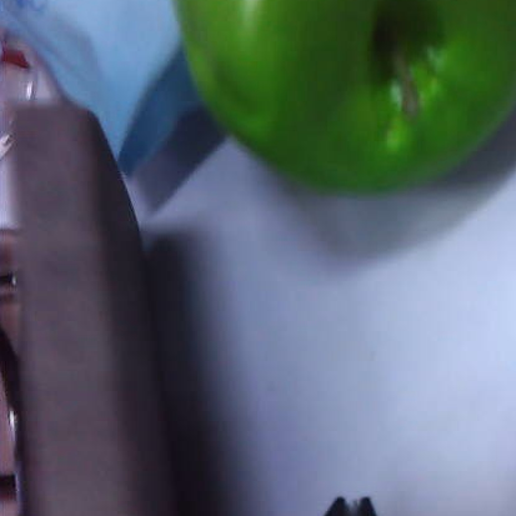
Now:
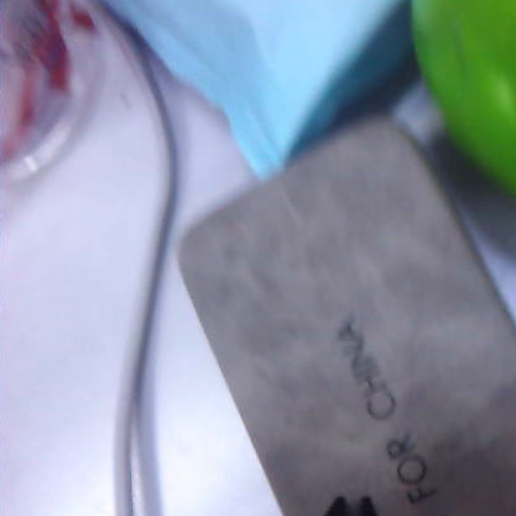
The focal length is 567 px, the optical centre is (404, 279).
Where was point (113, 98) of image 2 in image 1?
hidden
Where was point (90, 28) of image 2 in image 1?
[22, 64]
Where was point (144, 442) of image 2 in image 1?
hidden
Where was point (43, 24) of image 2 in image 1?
out of view
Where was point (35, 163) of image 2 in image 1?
out of view
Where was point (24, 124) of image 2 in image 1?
out of view
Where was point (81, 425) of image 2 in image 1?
out of view
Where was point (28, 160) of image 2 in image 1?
out of view
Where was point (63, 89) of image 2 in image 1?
out of view
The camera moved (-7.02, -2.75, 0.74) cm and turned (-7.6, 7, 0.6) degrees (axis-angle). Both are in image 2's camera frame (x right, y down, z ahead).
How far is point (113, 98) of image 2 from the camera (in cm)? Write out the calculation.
Match in image 1: hidden, so can't triangulate
Depth: about 17.6 cm
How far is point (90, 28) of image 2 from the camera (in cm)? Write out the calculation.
Match in image 1: (22, 64)
Lens distortion: small
Corrected for the turn = (22, 64) rotated by (7.6, -7, -0.6) degrees = (-123, -50)
Shift in x = -123 - 90 = -213 px
Pixels from centre = -123 - 404 = -527 px
Depth = (focal length * move right - pixels from centre * move ahead) / shift = (567 * (-7.02) - (-527) * 0.74) / (-213) = (-3980.34 - (-389.98)) / (-213) = -3590.36 / (-213) = 16.9 cm
